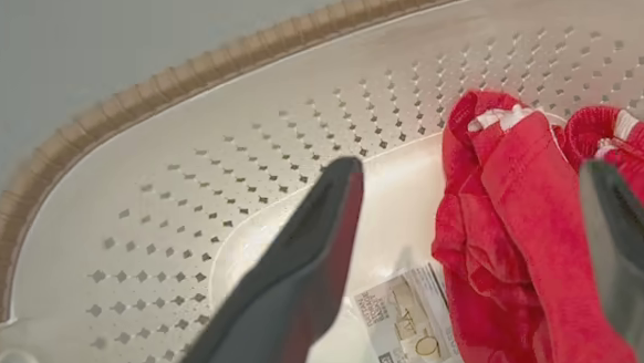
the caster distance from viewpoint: not in frame
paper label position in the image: 406,330
